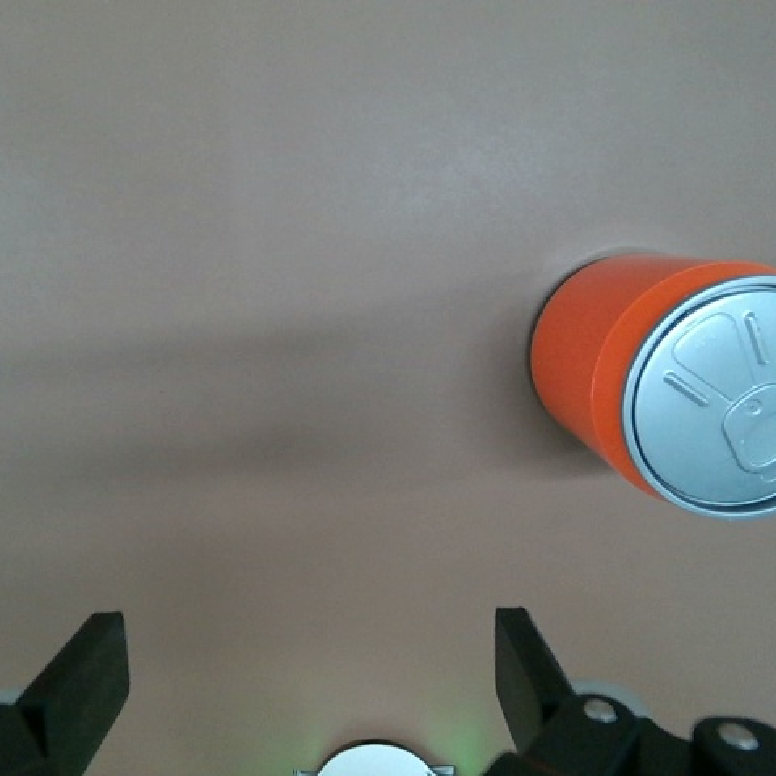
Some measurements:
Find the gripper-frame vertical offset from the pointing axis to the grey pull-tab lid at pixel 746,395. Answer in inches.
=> Up by 1.1 in
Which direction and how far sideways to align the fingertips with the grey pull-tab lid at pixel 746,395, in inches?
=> Right by 10.6 in
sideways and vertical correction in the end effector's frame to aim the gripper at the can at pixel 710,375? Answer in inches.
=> Right by 9.6 in, up by 1.6 in
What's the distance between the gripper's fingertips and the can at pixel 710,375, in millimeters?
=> 347 mm
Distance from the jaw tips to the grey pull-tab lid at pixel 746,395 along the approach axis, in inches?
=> 9.6 in
